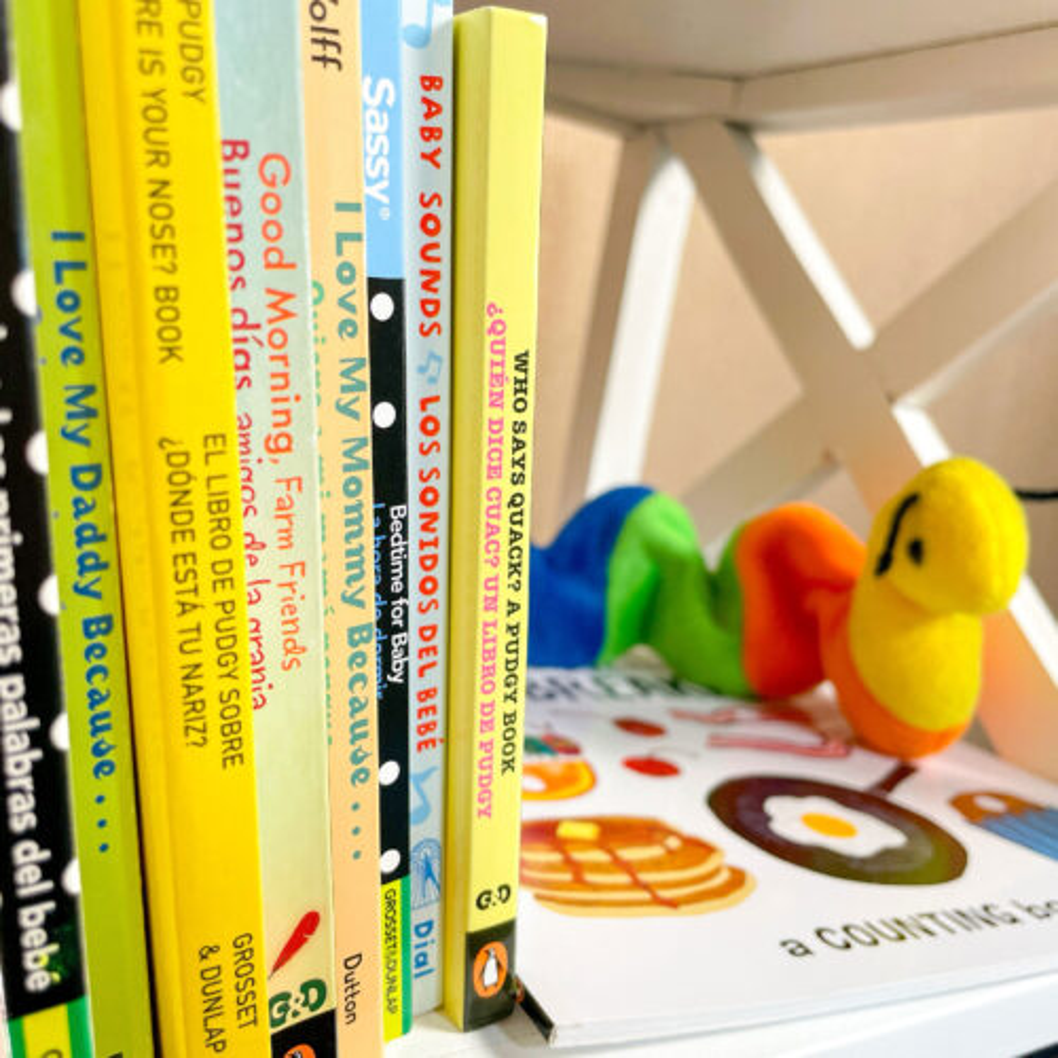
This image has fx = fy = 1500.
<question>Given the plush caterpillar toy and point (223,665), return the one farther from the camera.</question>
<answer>plush caterpillar toy</answer>
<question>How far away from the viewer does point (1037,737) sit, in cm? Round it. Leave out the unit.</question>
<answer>32</answer>
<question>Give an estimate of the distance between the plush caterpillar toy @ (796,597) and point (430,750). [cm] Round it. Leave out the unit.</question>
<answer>14</answer>
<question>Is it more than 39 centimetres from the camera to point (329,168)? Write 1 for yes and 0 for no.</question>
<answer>0</answer>
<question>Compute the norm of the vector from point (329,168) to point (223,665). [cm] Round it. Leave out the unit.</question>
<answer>7</answer>
